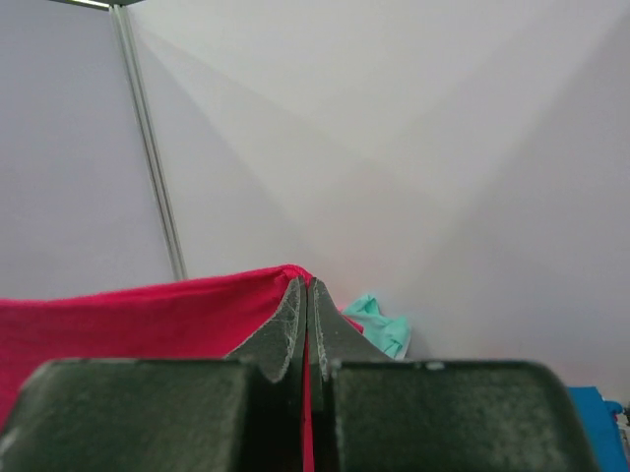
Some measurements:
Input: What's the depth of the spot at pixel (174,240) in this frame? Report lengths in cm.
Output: 121.0 cm
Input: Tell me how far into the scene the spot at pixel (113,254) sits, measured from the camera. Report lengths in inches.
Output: 41.4 in
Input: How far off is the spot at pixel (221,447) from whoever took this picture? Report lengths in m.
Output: 0.030 m
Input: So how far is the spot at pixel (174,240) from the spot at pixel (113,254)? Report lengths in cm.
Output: 19.8 cm
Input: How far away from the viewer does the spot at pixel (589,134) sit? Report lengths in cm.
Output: 66.1 cm
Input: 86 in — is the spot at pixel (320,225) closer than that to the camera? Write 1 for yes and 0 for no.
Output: 1
